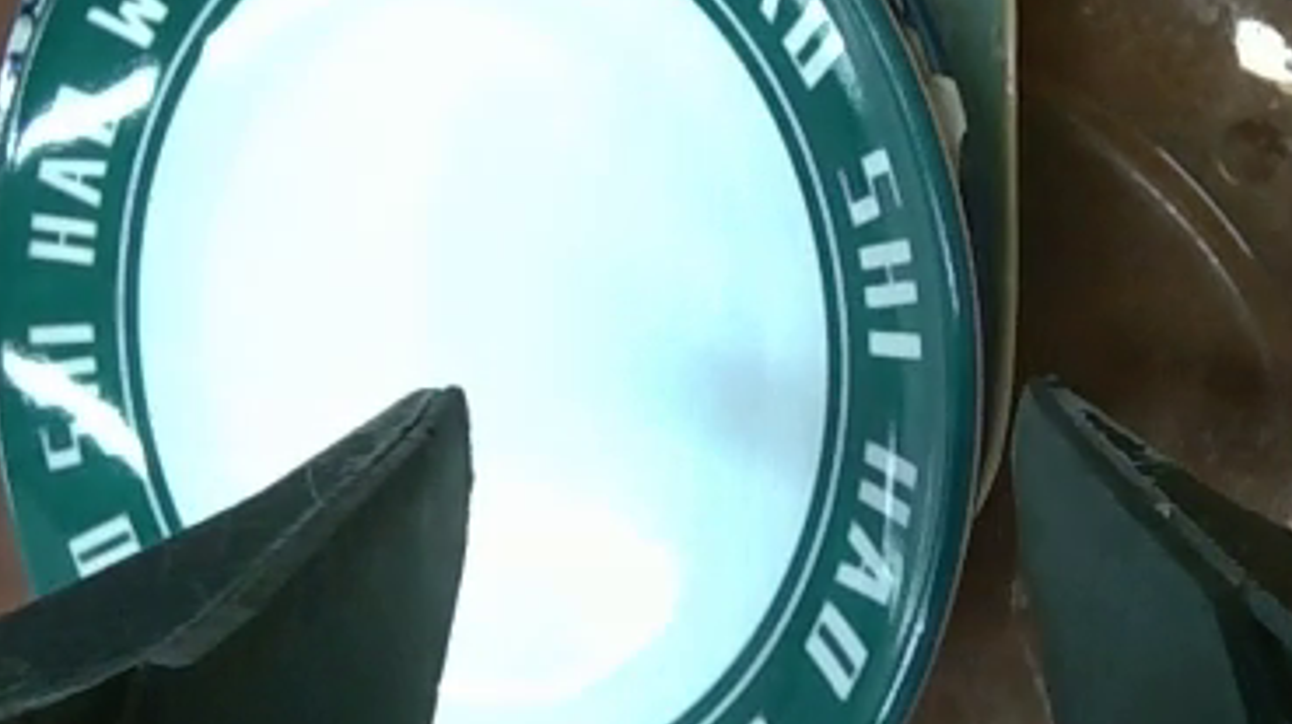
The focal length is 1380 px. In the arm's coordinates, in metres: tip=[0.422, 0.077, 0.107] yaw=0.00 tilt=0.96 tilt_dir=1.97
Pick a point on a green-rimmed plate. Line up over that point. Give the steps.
Green-rimmed plate: at (453, 57)
Going straight down, the gripper lands at: (882, 382)
Gap right in the picture ≈ -0.087 m
Gap up in the picture ≈ 0.050 m
Picture right, in the arm's axes = (cos(yaw), sin(yaw)) = (cos(0.00), sin(0.00)) = (1.000, 0.000)
Picture up, in the arm's axes = (-sin(yaw), cos(yaw)) = (0.000, 1.000)
Move = gap right × picture right + gap up × picture up = -0.087 × (1.000, 0.000) + 0.050 × (0.000, 1.000) = (-0.087, 0.050) m
Goal = tip + move = (0.422, 0.077) + (-0.087, 0.050) = (0.335, 0.127) m
Length of the move = √((-0.087)² + 0.050²) = 0.100 m
Lined up to begin with (within 0.02 m)? 0.100 ≥ 0.02, so no
